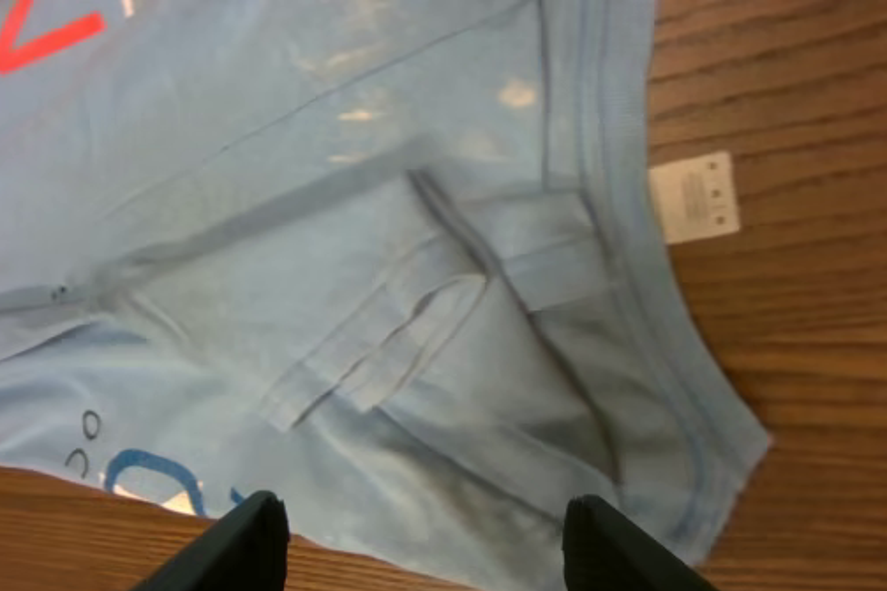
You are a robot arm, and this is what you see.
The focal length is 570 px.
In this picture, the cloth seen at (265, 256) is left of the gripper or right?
left
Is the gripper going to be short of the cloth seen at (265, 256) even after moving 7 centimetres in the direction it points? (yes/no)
yes
